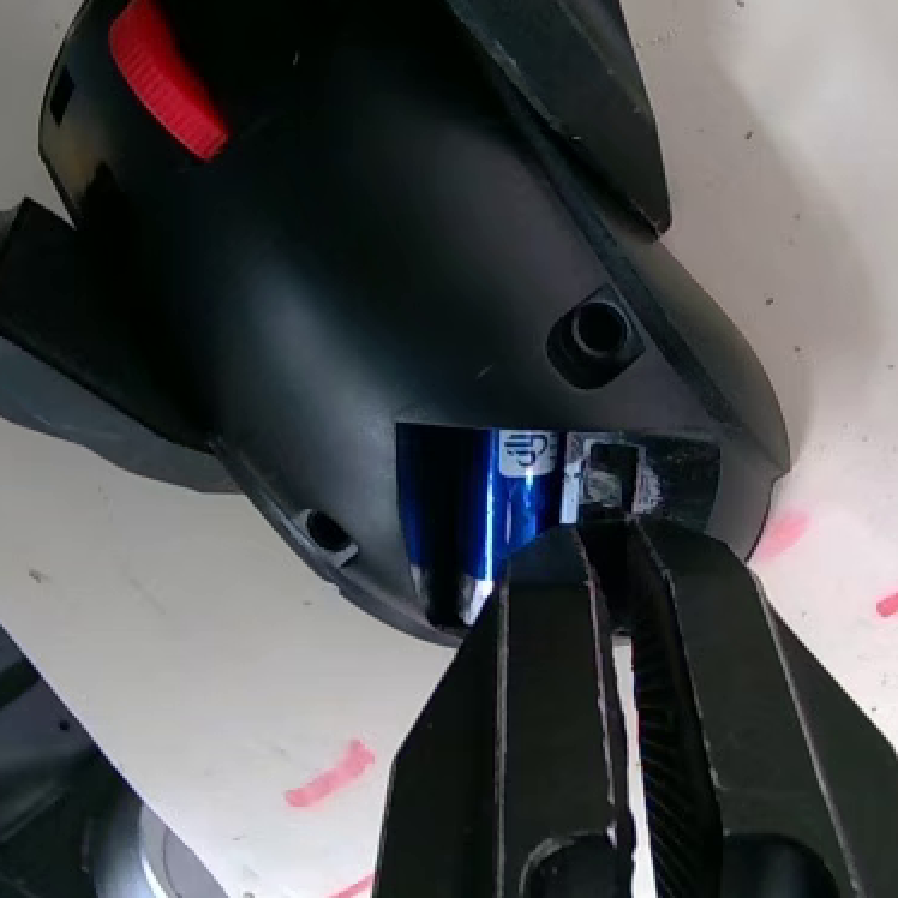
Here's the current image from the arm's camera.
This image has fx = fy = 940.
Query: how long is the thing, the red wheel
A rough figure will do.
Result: Roughly 2 centimetres
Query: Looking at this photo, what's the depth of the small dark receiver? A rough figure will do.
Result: Roughly 11 centimetres
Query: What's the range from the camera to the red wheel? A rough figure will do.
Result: Roughly 10 centimetres
